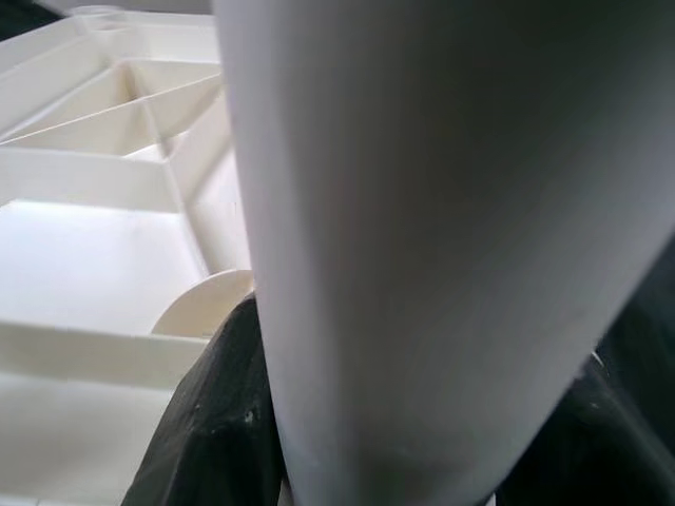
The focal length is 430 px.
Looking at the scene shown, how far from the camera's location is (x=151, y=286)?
0.698 ft

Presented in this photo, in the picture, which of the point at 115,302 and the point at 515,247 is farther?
the point at 115,302

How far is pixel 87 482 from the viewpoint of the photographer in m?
0.135

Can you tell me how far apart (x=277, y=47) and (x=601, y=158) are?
37 millimetres

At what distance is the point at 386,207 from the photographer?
0.161 feet

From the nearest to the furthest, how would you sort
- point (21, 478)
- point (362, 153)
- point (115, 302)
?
point (362, 153) < point (21, 478) < point (115, 302)

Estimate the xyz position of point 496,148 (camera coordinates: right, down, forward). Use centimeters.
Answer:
(1.6, -1.0, 4.5)

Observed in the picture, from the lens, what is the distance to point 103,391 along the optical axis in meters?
0.164

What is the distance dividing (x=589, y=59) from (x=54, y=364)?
200 millimetres

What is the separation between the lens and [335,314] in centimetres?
5.7

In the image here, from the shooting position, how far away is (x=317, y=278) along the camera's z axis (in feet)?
0.185

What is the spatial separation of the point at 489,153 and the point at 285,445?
49mm

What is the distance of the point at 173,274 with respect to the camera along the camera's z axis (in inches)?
8.70

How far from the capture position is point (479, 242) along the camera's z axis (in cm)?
5.0

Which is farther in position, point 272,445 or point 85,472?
point 85,472

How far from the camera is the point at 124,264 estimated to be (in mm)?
228

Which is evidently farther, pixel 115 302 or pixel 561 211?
pixel 115 302

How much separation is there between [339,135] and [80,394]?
16.7cm

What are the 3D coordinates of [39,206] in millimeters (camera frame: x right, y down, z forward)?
(-185, -23, 266)

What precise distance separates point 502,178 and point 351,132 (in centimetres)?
1.7

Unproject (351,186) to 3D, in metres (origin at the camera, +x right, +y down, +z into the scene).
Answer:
(0.002, -0.007, 0.049)

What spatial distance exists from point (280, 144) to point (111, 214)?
25.0 cm

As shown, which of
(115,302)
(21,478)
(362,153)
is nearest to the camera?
(362,153)
